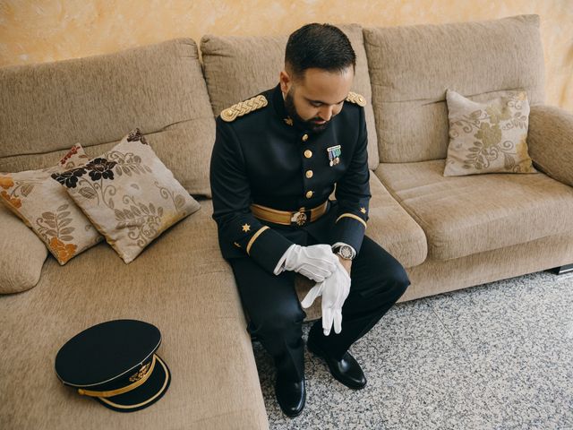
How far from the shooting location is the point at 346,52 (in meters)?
1.00

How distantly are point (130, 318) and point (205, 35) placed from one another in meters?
1.24

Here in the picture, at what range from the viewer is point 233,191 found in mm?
1270

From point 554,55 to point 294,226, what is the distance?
2.09 m

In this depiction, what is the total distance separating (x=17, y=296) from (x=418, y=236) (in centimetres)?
134

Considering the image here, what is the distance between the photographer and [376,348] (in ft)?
5.12

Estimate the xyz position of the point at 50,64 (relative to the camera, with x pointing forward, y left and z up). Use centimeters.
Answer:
(159, 93, 59)

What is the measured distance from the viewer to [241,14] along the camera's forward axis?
1923mm

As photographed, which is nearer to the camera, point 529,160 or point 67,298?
point 67,298

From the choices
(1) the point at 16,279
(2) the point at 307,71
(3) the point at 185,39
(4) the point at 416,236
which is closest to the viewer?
(2) the point at 307,71

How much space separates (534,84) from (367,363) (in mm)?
1568

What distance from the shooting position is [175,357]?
40.8 inches

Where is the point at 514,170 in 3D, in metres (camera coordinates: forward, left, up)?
(1.81, -1.02, 0.20)

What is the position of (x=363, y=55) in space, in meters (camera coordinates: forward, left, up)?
(1.87, -0.35, 0.74)

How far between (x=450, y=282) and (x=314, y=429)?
32.4 inches

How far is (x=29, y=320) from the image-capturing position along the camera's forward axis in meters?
1.15

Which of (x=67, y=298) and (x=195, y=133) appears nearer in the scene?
(x=67, y=298)

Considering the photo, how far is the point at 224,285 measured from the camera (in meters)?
1.27

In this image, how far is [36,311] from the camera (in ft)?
3.88

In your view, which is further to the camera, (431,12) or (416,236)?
(431,12)

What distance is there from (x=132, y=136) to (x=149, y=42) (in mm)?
588

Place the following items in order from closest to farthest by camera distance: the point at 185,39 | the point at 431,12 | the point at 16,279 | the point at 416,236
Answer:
the point at 16,279 → the point at 416,236 → the point at 185,39 → the point at 431,12

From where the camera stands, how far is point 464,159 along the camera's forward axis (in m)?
1.83
